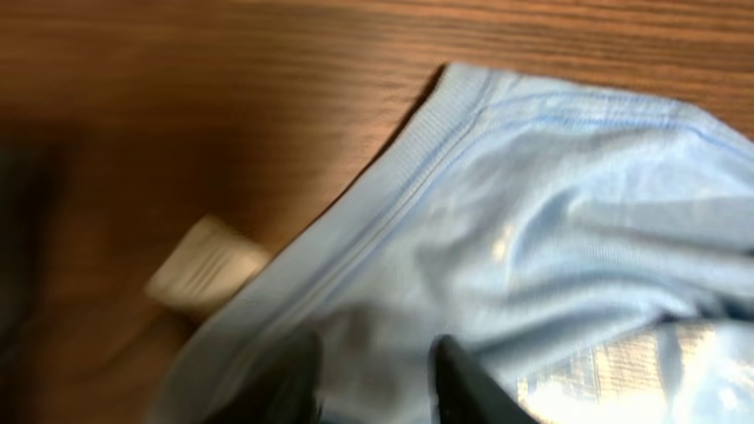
The lateral offset of the blue cloth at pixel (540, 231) from the gripper fingertips is 6.2 centimetres to the right.
The blue cloth sits 14.4 centimetres from the camera.
